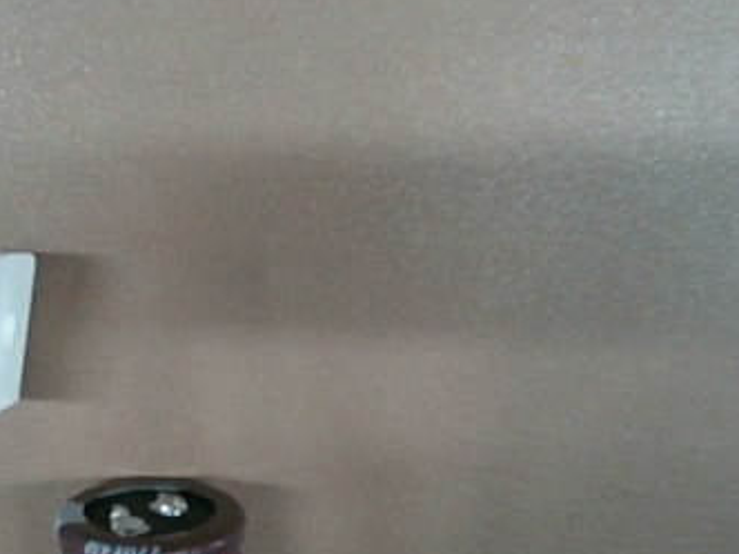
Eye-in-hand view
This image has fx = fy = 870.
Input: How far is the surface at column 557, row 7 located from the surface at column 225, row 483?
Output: 9.6 cm
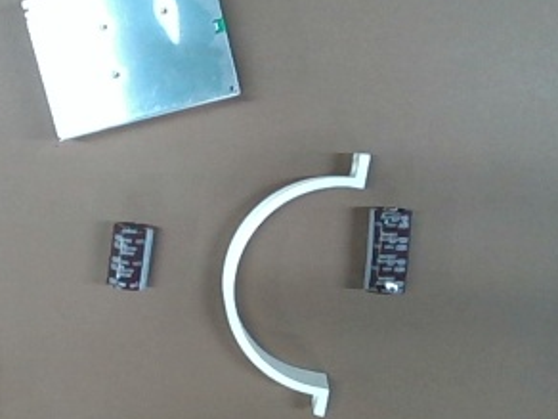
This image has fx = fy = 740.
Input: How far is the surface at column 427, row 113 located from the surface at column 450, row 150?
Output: 3.3 cm
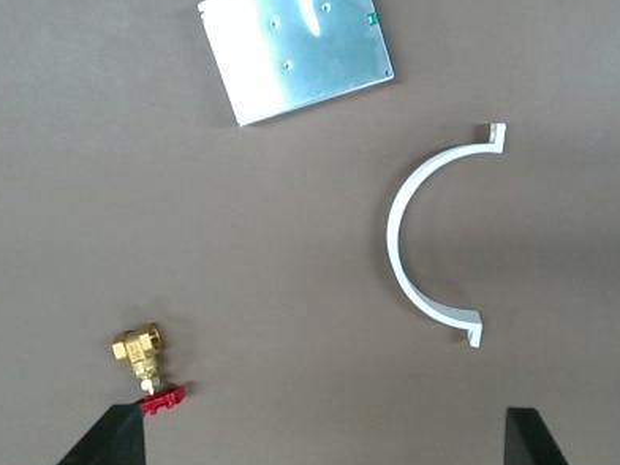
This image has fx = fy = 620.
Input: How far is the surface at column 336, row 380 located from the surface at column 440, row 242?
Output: 16.1 cm
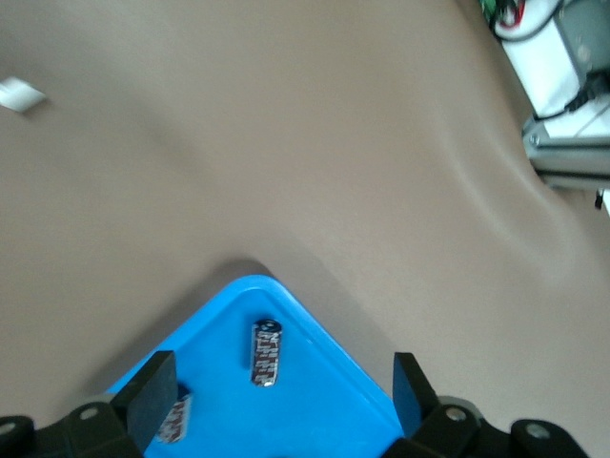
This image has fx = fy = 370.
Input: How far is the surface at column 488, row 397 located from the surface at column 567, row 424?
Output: 15.6 cm
